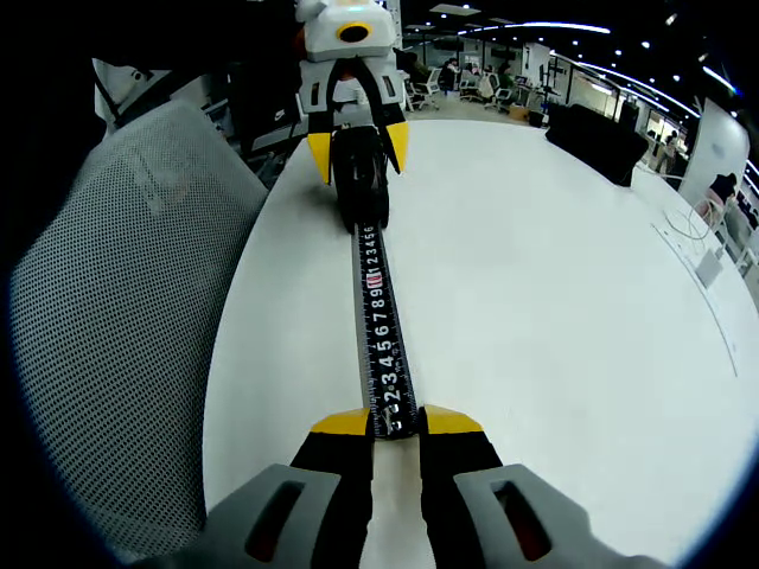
Edge to edge, how wide is the tape measure? Reply in plain English.

Around 2.4 centimetres, I'd say.

What distance separates the tape measure from the camera? Reply in plain English.

13.4 centimetres from the camera.

